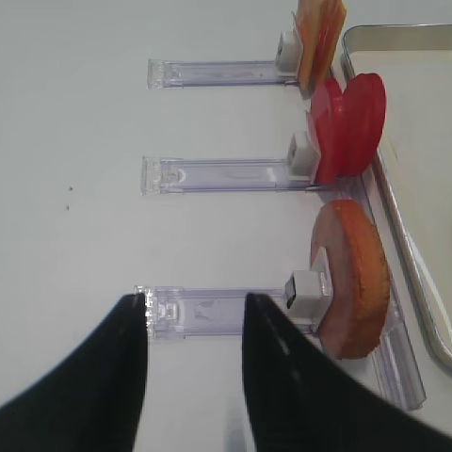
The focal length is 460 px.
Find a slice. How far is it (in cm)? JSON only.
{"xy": [351, 327], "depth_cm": 24.9}
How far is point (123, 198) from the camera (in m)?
0.392
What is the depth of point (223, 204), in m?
0.387
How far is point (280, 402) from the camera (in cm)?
8.0
